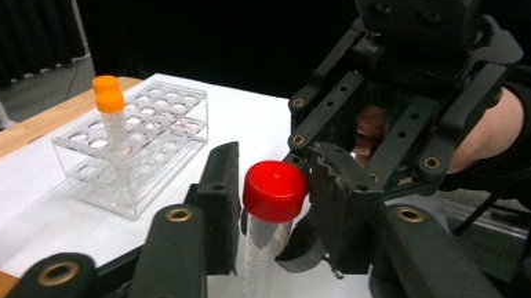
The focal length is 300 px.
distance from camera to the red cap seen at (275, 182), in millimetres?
100
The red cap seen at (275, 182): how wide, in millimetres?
20
